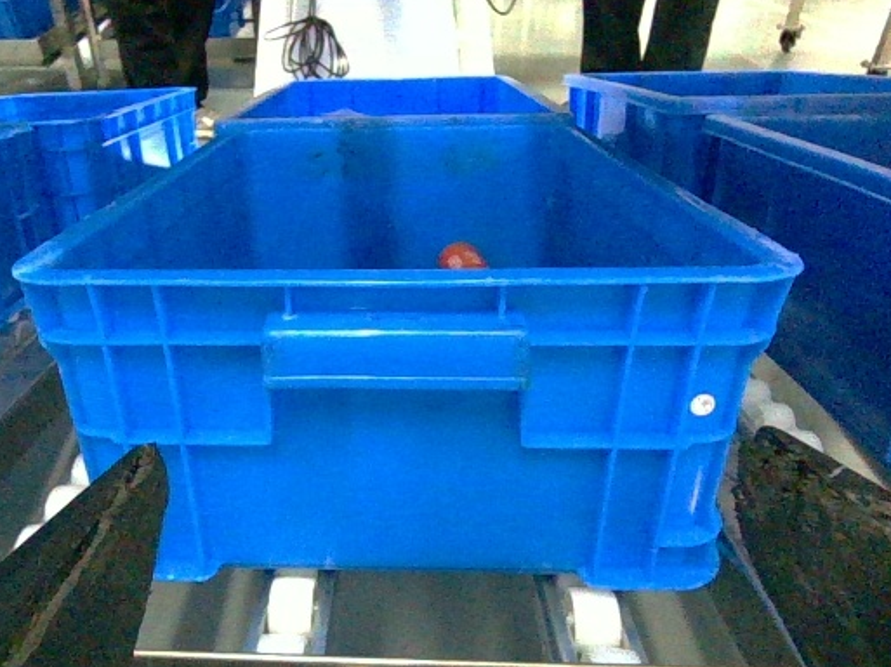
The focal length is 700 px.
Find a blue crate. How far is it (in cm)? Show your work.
Position in the image: (252, 316)
Edge pixels: (44, 341), (758, 354)
Size in pixels = √((758 − 44)² + (354 − 341)²) = 714 px
Physical size ≈ 29.1 cm
Distance from the camera = focal length × physical size / size in pixels = 700 × 29.1 / 714 = 28.5 cm
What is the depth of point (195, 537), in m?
0.324
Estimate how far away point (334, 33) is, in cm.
154.9
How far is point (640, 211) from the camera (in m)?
0.426
